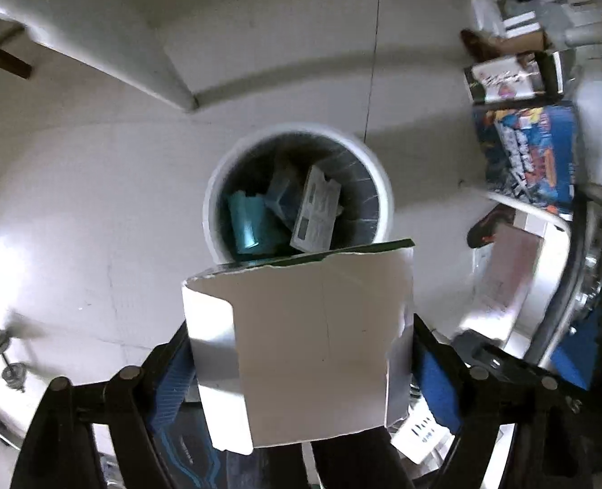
The camera depth at the teal pack at (249, 222) is 366 mm.
Of the round white trash bin at (384, 186) and the spot at (349, 240), the more distant from the viewpoint is the spot at (349, 240).
The z-distance from the camera to the white printed box at (316, 209) is 432 mm.
The additional distance from the camera to the spot at (414, 208), beyond the spot at (337, 189), is 210 mm.
The z-distance from the camera to the spot at (211, 315) is 92 mm.
